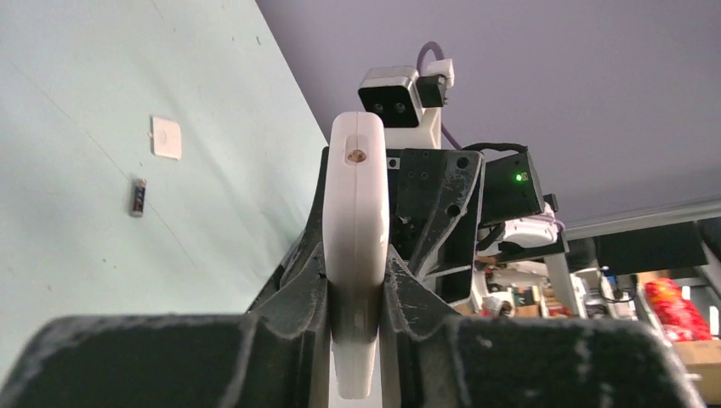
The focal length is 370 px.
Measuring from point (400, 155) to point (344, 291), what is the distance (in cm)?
18.3

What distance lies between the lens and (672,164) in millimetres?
691

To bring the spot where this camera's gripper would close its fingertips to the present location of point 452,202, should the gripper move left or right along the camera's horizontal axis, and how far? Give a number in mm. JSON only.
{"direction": "right", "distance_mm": 58}

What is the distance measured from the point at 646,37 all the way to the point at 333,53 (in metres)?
0.551

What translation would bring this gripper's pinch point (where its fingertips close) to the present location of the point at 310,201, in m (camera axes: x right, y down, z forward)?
(-0.098, -0.024, 0.544)

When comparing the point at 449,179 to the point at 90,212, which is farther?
the point at 90,212

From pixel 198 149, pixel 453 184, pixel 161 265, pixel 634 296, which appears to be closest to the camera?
pixel 453 184

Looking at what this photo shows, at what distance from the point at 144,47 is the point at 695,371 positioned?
4308 millimetres

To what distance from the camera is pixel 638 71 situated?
626mm

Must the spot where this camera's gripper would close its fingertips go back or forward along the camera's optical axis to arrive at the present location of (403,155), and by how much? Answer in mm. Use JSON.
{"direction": "forward", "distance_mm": 120}

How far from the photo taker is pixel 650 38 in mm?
597

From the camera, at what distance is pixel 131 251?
1.250ft

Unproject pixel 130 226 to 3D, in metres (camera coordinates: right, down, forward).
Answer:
(-0.248, 0.024, 0.387)

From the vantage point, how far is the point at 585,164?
73.3 centimetres

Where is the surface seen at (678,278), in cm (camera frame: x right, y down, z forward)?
(337.2, 79.2, 387.5)

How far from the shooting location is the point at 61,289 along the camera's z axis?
12.65 inches

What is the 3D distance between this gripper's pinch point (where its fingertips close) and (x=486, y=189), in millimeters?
198

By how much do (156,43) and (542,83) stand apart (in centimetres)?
63.6

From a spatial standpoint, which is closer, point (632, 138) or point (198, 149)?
point (198, 149)

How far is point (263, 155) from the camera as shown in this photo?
1.980 ft

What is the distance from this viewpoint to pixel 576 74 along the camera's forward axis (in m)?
0.653

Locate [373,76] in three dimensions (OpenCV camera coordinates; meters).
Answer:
(0.008, -0.094, 0.269)

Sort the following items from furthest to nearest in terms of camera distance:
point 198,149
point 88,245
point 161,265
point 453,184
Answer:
point 198,149 > point 161,265 > point 88,245 > point 453,184

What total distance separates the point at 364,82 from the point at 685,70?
653mm

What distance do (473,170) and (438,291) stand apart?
8.4cm

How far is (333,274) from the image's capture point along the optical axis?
10.0cm

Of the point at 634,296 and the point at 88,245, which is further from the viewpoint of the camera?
the point at 634,296
